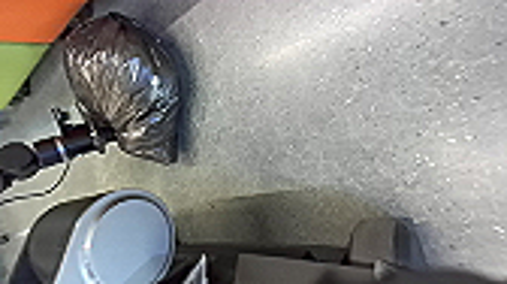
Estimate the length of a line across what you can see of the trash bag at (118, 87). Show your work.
Physical size ~ 21.5 cm
Endpoints: (73, 87), (176, 87)
Apparent size = 176 - 73 = 103 px
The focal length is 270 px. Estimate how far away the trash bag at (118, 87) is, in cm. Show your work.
Distance from the camera = focal length * physical size / apparent size = 270 * 21.5 / 103 = 56.4 cm
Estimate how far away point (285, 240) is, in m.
0.54
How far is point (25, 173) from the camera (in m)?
0.58
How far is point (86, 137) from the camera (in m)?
0.61
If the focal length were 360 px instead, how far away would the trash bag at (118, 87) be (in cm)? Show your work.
Distance from the camera = focal length * physical size / apparent size = 360 * 21.5 / 103 = 75.1 cm
